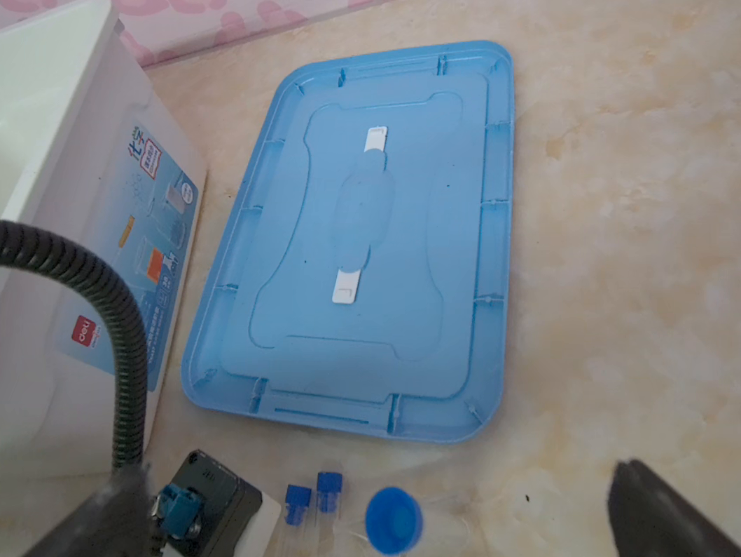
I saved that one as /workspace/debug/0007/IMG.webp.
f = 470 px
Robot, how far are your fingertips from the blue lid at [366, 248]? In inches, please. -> Around 11.2 in to the blue lid at [366, 248].
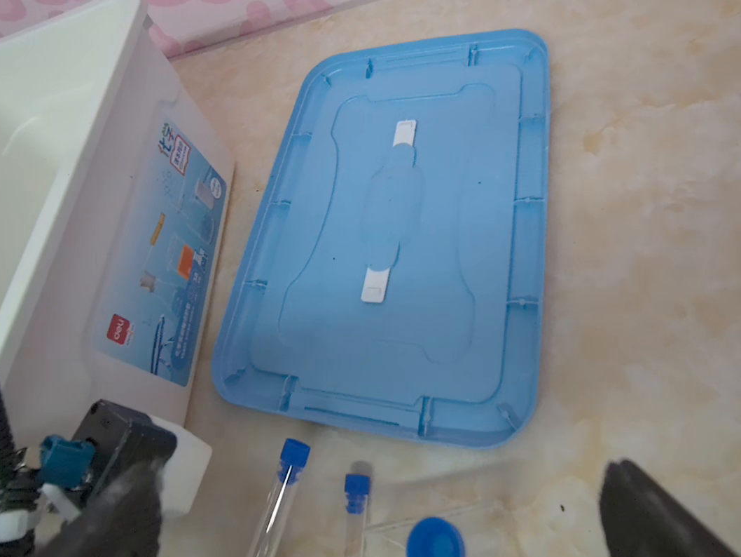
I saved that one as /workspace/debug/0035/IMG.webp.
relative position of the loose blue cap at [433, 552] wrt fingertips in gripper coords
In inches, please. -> 0.7 in right, 2.1 in down and 0.7 in forward in the gripper frame.
